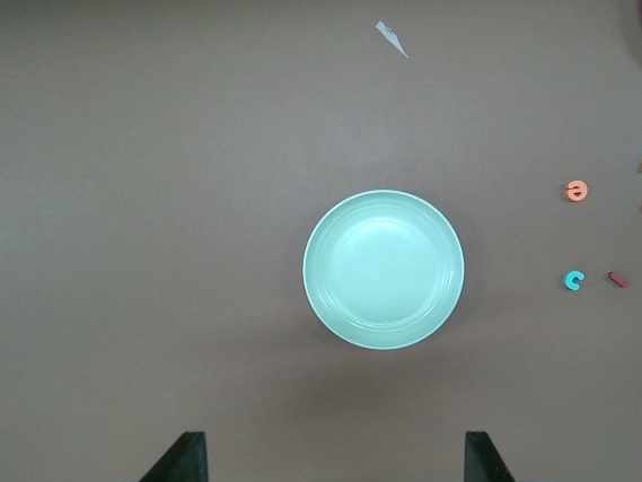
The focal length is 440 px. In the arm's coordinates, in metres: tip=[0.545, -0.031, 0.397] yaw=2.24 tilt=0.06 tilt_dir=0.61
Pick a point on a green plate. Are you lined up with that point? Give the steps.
Green plate: pixel (385, 256)
Going straight down, the gripper lands at: (357, 277)
Error right in the picture ≈ 0.035 m
Error up in the picture ≈ 0.025 m
Picture right, in the arm's axes = (cos(yaw), sin(yaw)) = (cos(2.24), sin(2.24)) = (-0.620, 0.784)
Picture up, in the arm's axes = (-sin(yaw), cos(yaw)) = (-0.784, -0.620)
Move = error right * picture right + error up * picture up = 0.035 * (-0.620, 0.784) + 0.025 * (-0.784, -0.620) = (-0.041, 0.012) m
Target = tip + move = (0.545, -0.031) + (-0.041, 0.012) = (0.504, -0.019) m
Distance to move = sqrt((-0.041)^2 + 0.012^2) = 0.043 m
Lined up (within 0.02 m)? 0.043 >= 0.02, so no
